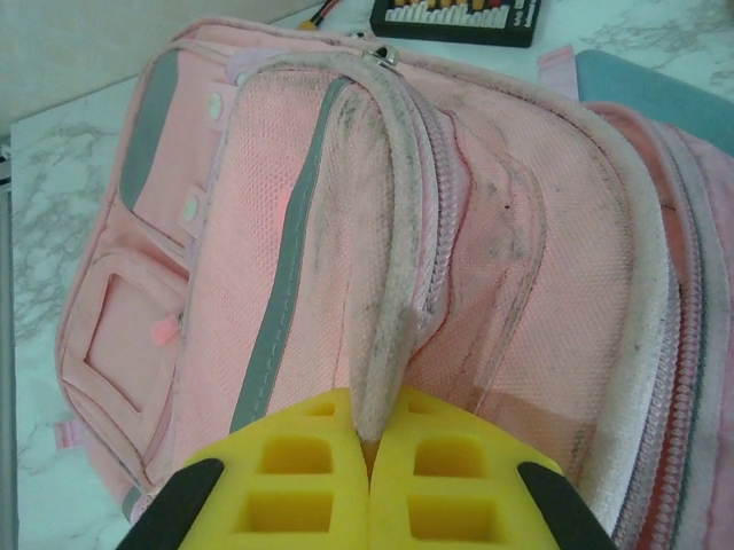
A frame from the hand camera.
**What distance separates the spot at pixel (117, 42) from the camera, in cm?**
43.1 cm

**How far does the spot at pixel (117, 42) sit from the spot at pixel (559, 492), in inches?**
20.6 in

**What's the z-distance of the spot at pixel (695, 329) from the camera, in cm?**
9.0 cm

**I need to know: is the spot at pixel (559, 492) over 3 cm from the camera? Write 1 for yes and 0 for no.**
1

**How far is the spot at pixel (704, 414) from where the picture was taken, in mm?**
87 mm

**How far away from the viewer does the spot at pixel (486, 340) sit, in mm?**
96 mm

